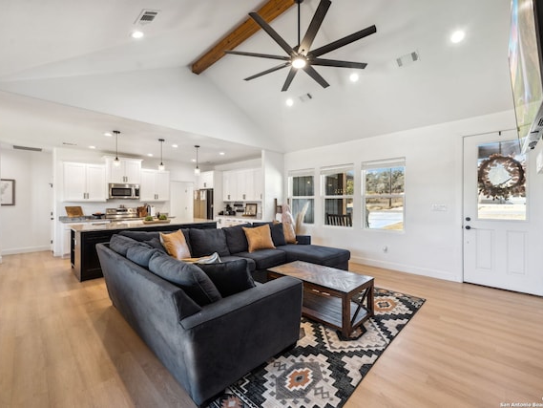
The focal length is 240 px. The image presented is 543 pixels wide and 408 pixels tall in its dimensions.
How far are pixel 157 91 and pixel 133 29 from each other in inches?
61.0

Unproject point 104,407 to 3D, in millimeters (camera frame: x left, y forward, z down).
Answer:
(1039, 1547, 1268)

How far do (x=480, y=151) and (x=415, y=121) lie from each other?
3.48 feet

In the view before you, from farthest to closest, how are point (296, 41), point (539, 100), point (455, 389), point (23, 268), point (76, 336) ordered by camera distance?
point (23, 268) → point (296, 41) → point (76, 336) → point (455, 389) → point (539, 100)

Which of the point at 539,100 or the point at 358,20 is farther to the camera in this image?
the point at 358,20

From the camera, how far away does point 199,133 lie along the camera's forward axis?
469 cm

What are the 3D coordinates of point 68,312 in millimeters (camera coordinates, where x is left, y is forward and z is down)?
(2344, 2876, 1257)

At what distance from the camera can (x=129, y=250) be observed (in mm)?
2311

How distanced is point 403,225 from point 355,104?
93.2 inches

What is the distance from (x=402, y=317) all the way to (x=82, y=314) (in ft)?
11.8

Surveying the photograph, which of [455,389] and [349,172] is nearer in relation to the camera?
[455,389]

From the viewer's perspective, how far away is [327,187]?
5.69 metres

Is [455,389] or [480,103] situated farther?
[480,103]

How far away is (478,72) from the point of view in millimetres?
3156

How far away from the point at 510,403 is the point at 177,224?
4.97 meters

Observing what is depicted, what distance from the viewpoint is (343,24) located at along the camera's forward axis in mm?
3125

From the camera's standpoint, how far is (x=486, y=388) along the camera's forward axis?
1.66 metres

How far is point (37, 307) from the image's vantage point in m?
3.03

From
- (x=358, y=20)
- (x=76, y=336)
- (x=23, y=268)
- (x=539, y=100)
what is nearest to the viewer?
(x=539, y=100)

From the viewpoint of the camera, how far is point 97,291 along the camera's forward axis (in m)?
3.53

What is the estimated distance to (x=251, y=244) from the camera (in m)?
4.04

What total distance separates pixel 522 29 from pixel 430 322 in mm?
2558

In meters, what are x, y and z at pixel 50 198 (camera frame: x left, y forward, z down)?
(5.75, 6.49, -0.15)
